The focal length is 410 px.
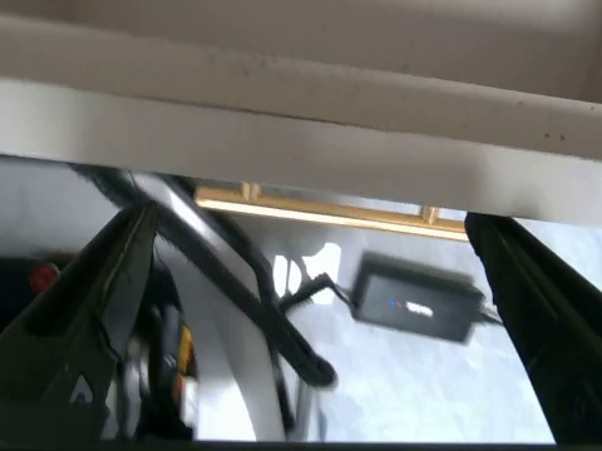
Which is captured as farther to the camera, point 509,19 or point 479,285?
point 479,285

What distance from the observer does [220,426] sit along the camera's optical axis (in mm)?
487

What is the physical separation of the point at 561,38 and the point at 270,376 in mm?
438

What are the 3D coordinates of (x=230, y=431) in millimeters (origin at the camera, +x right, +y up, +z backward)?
(-85, -248, -487)

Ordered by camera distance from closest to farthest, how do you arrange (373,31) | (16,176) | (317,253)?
(373,31)
(16,176)
(317,253)

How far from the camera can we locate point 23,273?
418 mm

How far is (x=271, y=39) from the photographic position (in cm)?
24.9

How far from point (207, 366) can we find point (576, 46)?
0.438 metres

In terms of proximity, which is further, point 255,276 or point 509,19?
point 255,276

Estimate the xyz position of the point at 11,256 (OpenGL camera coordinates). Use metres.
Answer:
(-0.301, -0.032, -0.412)

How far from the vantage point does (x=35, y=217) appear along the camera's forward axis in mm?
400

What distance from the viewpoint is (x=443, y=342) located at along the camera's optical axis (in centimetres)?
75.7

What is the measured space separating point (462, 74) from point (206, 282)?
310 mm

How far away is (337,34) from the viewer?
252 millimetres

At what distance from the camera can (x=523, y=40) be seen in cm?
25.7

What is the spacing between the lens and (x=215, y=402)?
1.568 feet

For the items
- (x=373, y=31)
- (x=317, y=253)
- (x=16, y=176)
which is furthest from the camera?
(x=317, y=253)

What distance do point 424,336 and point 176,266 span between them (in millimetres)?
502

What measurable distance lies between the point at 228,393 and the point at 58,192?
28.8cm

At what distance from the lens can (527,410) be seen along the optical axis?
2.718 feet

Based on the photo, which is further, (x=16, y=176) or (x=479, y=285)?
(x=479, y=285)

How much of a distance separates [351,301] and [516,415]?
433mm

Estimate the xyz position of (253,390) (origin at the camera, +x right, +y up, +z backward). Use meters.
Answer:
(-0.056, -0.197, -0.487)
